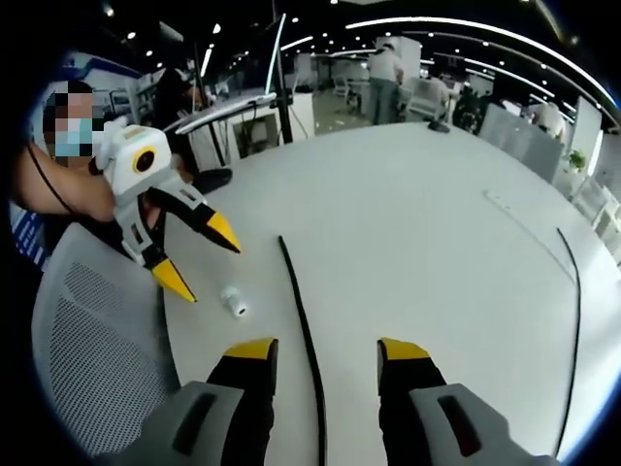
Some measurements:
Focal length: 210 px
(1) depth check: pixel (407, 357) vs pixel (372, 83), which is farther
Answer in a sentence.
Solution: Seen from the camera, of pixel (407, 357) and pixel (372, 83) the further one is pixel (372, 83).
(2) depth check: pixel (476, 318) vs pixel (271, 349), which is farther
Answer in a sentence.
Solution: Seen from the camera, of pixel (476, 318) and pixel (271, 349) the further one is pixel (476, 318).
(3) depth check: pixel (185, 357) vs pixel (343, 101), which is farther
Answer in a sentence.
Solution: Seen from the camera, of pixel (185, 357) and pixel (343, 101) the further one is pixel (343, 101).
(4) Measure the straight-line distance from pixel (185, 357) to pixel (343, 101). Answer in a sentence.
Solution: The straight-line distance between pixel (185, 357) and pixel (343, 101) is 503.6 centimetres.
(5) how far away is pixel (372, 83) from pixel (476, 318)
Answer in a sentence.
Solution: In the real scene, pixel (476, 318) and pixel (372, 83) are separated by 357.0 centimetres, point to point.
(6) Let me know the depth of pixel (416, 112). Answer in a sentence.
Solution: The depth of pixel (416, 112) is 214.9 centimetres.
(7) Distance between pixel (407, 357) and pixel (271, 349) please
Answer in a sentence.
Solution: A straight line from pixel (407, 357) to pixel (271, 349) would be 6.5 centimetres long.
